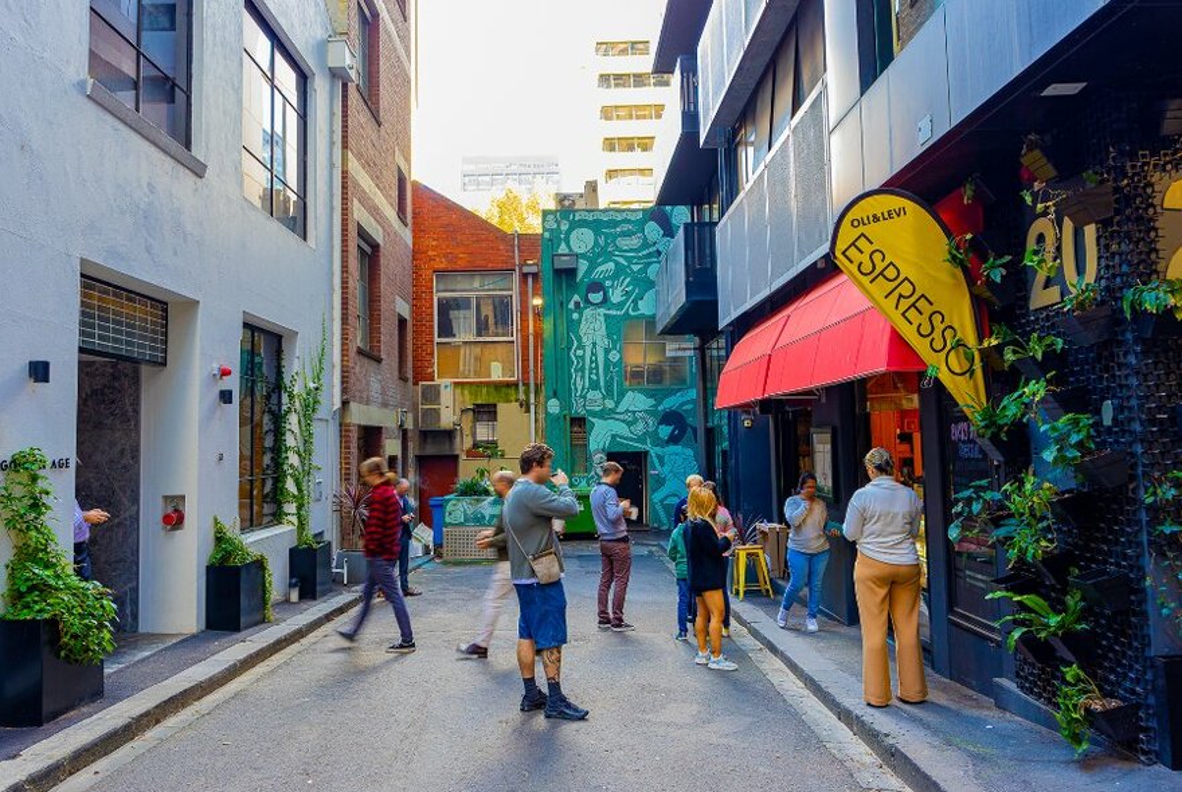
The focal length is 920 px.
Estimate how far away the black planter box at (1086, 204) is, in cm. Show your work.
Endpoints: (1058, 205), (1114, 205)
Physical span ≈ 30.5 cm
Span in pixels = 1114 − 1058 = 56 px
Distance = focal length × physical span ÷ span in pixels = 920 × 30.5 ÷ 56 = 501.1 cm
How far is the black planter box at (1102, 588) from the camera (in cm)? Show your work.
Endpoints: (1071, 582), (1131, 582)
Physical span ≈ 32.0 cm
Span in pixels = 1131 − 1071 = 60 px
Distance = focal length × physical span ÷ span in pixels = 920 × 32.0 ÷ 60 = 490.7 cm
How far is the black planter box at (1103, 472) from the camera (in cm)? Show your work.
Endpoints: (1075, 469), (1131, 469)
Physical span ≈ 29.8 cm
Span in pixels = 1131 − 1075 = 56 px
Distance = focal length × physical span ÷ span in pixels = 920 × 29.8 ÷ 56 = 489.6 cm
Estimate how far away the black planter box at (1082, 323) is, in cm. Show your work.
Endpoints: (1059, 327), (1112, 313)
Physical span ≈ 30.1 cm
Span in pixels = √((1112 − 1059)² + (327 − 313)²) = 55 px
Distance = focal length × physical span ÷ span in pixels = 920 × 30.1 ÷ 55 = 503.5 cm
